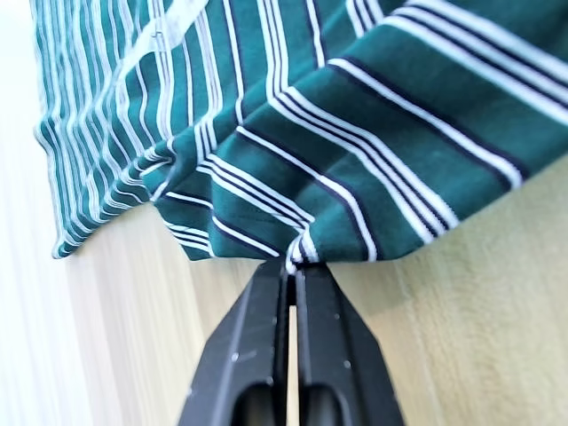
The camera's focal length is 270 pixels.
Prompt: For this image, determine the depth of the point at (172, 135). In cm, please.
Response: Its depth is about 13.2cm.

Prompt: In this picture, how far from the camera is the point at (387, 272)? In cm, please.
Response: I'd say 9.8cm.

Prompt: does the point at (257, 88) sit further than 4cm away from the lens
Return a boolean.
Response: True

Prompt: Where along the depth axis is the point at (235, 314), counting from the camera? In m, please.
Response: I'd say 0.065m.

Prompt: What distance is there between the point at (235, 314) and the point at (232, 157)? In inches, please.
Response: 2.5in

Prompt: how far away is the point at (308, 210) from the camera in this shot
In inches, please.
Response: About 3.7in from the camera.

